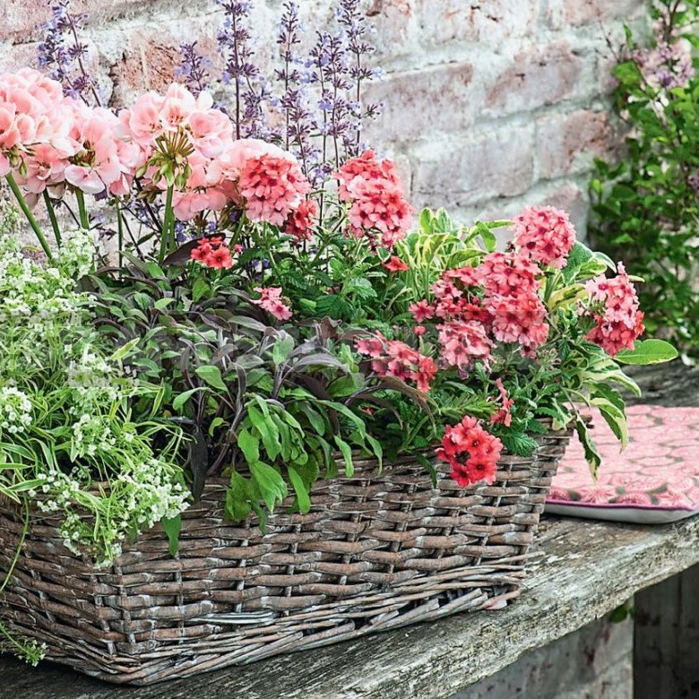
Q1. Checking: how far is the pale pink pelargonium bloom at (2, 119) from my camera right now (m)?
A1. 1.59 m.

Q2. please estimate depth for the red verbena flower at (614, 313)
Answer in m.
A2. 1.64 m.

Q3. How far does the camera sit from the pink geranium flower cluster at (374, 200) (m)?
A3. 1.65 m.

Q4. depth of the wicker basket planter
Answer in m.
A4. 1.60 m.

Q5. Depth estimate for the spot at pixel (295, 404), please. Answer in m.
A5. 1.56 m.

Q6. What depth does the camera see the spot at pixel (436, 578) at (m)?
A6. 1.70 m.

